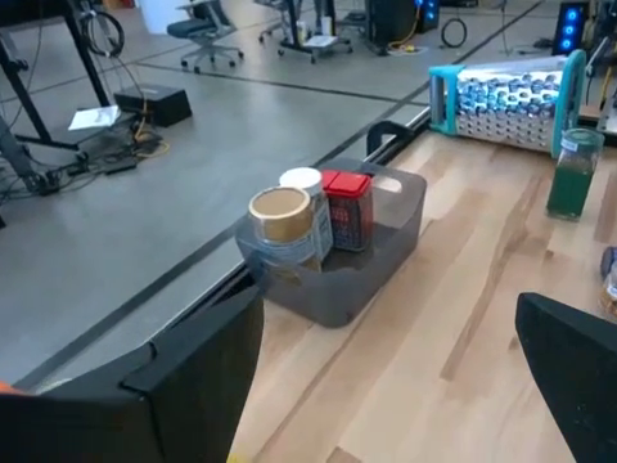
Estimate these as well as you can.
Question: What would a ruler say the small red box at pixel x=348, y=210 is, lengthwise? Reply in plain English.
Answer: The true length of the small red box at pixel x=348, y=210, not its pixel size, is 8.0 centimeters.

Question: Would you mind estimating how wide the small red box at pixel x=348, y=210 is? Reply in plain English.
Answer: To fit around the small red box at pixel x=348, y=210, the fingers should spread 4.4 centimeters.

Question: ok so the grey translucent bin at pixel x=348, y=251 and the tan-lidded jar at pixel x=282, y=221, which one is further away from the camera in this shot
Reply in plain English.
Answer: Between the grey translucent bin at pixel x=348, y=251 and the tan-lidded jar at pixel x=282, y=221, the one lying at greater depth is the grey translucent bin.

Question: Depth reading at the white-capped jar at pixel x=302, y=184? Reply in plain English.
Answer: The picture puts the white-capped jar at pixel x=302, y=184 at a depth of 38.7 centimeters.

